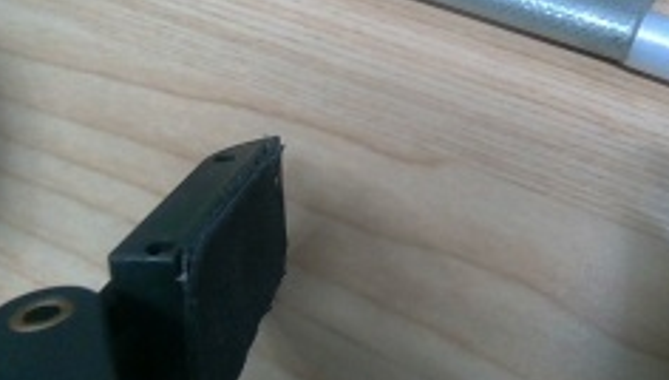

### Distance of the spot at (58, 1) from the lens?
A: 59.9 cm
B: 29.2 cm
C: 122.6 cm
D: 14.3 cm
D

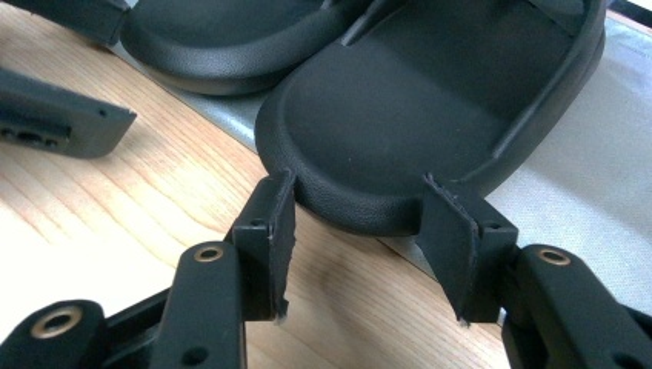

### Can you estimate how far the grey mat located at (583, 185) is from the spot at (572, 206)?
1.7 cm

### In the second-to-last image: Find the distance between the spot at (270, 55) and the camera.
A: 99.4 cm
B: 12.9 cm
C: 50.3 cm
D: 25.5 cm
B

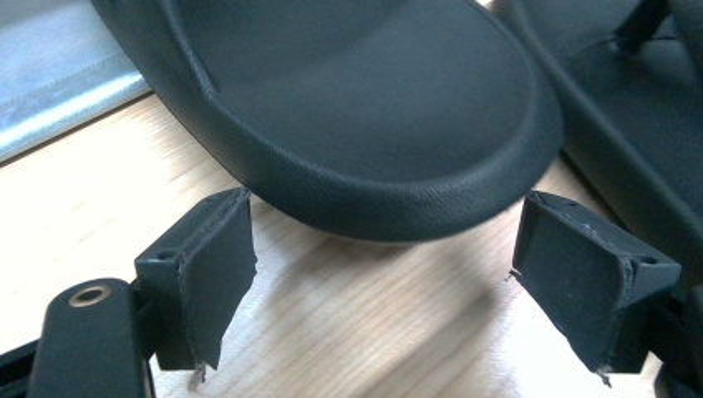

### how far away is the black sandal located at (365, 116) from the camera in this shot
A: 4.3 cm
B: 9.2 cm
B

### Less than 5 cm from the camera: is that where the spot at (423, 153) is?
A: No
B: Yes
A

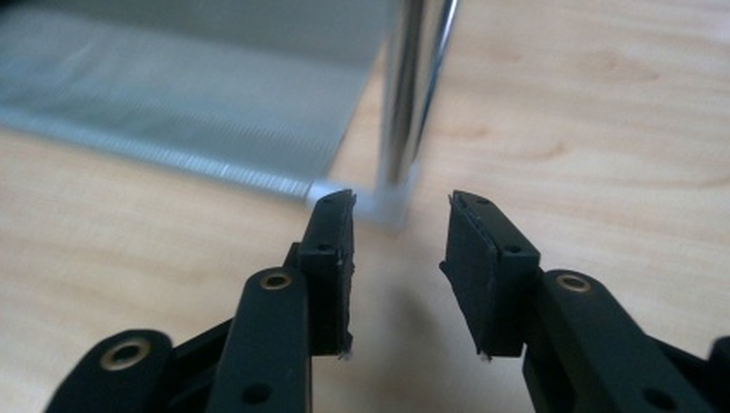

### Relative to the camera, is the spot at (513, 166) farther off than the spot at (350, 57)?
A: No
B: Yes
A

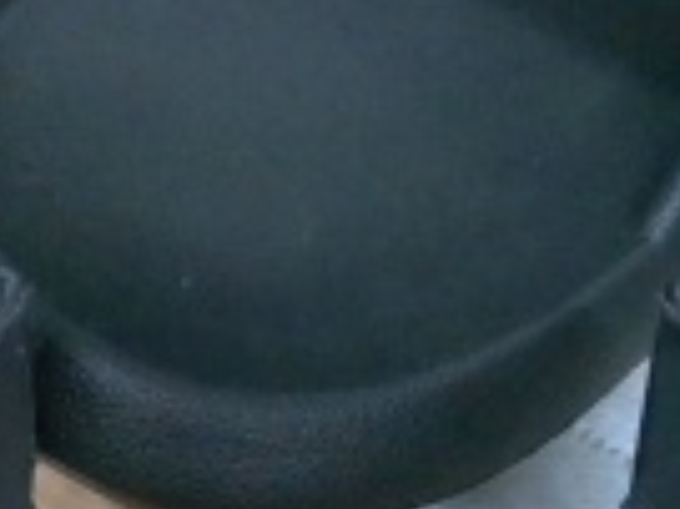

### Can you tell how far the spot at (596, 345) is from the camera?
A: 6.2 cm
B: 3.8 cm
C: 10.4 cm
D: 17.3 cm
C

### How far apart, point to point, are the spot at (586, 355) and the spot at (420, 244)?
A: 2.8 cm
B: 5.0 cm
A

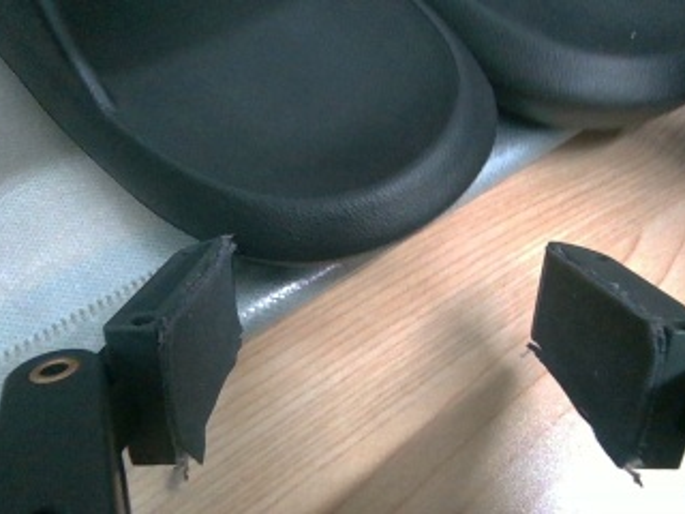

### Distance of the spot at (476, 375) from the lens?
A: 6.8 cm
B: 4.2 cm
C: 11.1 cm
C

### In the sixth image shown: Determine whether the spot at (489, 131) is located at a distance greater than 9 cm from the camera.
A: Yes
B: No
A

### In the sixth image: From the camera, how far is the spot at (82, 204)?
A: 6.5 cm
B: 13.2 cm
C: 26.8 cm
B

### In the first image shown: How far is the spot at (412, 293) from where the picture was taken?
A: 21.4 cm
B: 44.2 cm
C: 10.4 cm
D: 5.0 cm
C

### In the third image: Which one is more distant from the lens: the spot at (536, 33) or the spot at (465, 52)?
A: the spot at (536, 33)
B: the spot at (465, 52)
A

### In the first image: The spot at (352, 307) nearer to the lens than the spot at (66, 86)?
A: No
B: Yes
B

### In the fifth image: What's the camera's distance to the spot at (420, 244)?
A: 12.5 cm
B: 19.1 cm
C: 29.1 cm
A

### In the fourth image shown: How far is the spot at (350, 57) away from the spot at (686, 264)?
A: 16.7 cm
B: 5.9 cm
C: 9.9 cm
A

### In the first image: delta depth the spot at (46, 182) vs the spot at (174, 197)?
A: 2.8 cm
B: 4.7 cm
B

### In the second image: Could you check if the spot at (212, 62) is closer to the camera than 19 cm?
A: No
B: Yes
B

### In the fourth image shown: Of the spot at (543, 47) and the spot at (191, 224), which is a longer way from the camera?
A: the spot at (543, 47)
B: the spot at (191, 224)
A

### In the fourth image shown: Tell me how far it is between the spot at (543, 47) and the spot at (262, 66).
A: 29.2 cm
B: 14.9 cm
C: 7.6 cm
B

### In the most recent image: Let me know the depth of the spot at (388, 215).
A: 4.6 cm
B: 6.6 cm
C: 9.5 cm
C

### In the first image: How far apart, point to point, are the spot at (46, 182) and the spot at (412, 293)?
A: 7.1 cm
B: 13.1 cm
A

